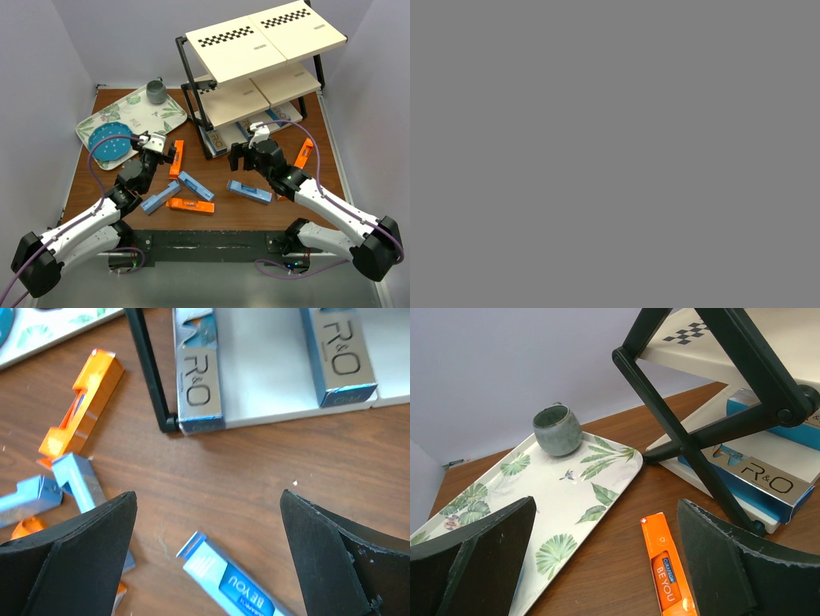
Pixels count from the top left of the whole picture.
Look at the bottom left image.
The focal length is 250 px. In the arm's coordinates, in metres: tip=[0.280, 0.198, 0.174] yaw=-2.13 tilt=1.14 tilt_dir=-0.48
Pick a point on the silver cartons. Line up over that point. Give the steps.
Silver cartons: at (199, 385)
Spot straight below the gripper: (232, 514)
Offset right in the picture ≈ -0.026 m
Offset up in the picture ≈ 0.131 m
Picture right, in the arm's axes = (cos(yaw), sin(yaw)) = (cos(-2.13), sin(-2.13)) = (-0.531, -0.848)
Picture up, in the arm's axes = (-sin(yaw), cos(yaw)) = (0.848, -0.531)
Move = offset right × picture right + offset up × picture up = -0.026 × (-0.531, -0.848) + 0.131 × (0.848, -0.531) = (0.125, -0.048) m
Target = tip + move = (0.280, 0.198) + (0.125, -0.048) = (0.405, 0.150) m
Length of the move = √(0.125² + (-0.048)²) = 0.134 m
Already lined up (within 0.02 m)? 0.134 ≥ 0.02, so no
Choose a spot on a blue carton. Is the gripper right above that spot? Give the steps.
Blue carton: at (233, 584)
Spot straight below the gripper: (232, 514)
Offset right in the picture ≈ 0.002 m
Offset up in the picture ≈ -0.073 m
Picture right, in the arm's axes = (cos(yaw), sin(yaw)) = (cos(-2.13), sin(-2.13)) = (-0.531, -0.848)
Picture up, in the arm's axes = (-sin(yaw), cos(yaw)) = (0.848, -0.531)
Move = offset right × picture right + offset up × picture up = 0.002 × (-0.531, -0.848) + (-0.073) × (0.848, -0.531) = (-0.063, 0.037) m
Target = tip + move = (0.280, 0.198) + (-0.063, 0.037) = (0.217, 0.235) m
Length of the move = √((-0.063)² + 0.037²) = 0.073 m
Lined up (within 0.02 m)? 0.073 ≥ 0.02, so no
